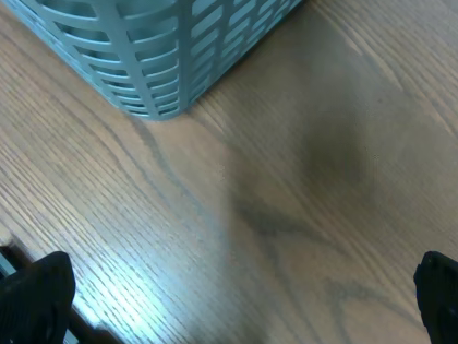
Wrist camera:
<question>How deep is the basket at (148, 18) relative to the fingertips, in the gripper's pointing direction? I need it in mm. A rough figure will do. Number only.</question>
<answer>96</answer>
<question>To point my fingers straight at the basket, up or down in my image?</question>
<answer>up</answer>
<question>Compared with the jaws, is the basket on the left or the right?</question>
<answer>left</answer>
